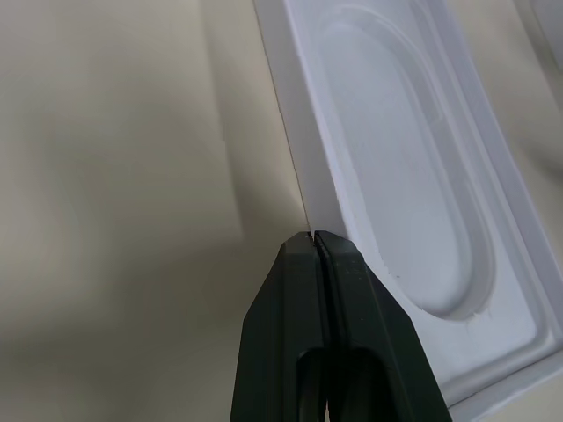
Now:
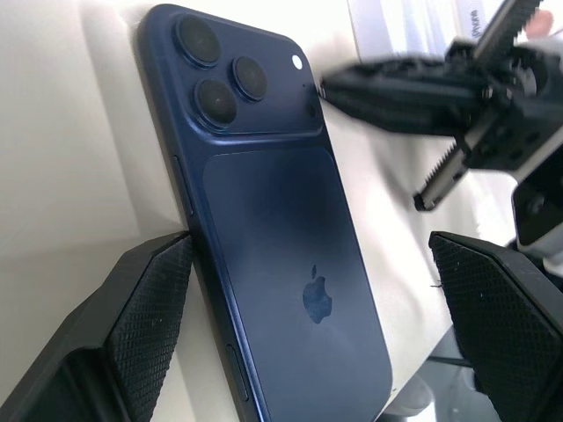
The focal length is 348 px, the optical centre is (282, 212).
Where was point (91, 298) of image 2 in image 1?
on the gripper
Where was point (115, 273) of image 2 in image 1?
on the gripper
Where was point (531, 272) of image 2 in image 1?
on the gripper
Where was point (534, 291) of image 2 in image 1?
on the gripper
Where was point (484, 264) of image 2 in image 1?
on the gripper
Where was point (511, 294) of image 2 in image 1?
on the gripper
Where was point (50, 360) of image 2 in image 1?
on the gripper
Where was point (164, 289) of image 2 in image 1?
on the gripper
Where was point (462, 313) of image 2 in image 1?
on the gripper
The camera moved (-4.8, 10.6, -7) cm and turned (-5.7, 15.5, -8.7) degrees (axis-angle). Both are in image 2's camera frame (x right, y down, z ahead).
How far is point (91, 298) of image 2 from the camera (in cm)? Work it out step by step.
Same point in image 1: it moves with the camera, so can't triangulate
Estimated depth ≈ 6.5 cm
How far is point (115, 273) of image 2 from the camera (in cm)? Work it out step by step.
Same point in image 1: it moves with the camera, so can't triangulate
Estimated depth ≈ 7.1 cm
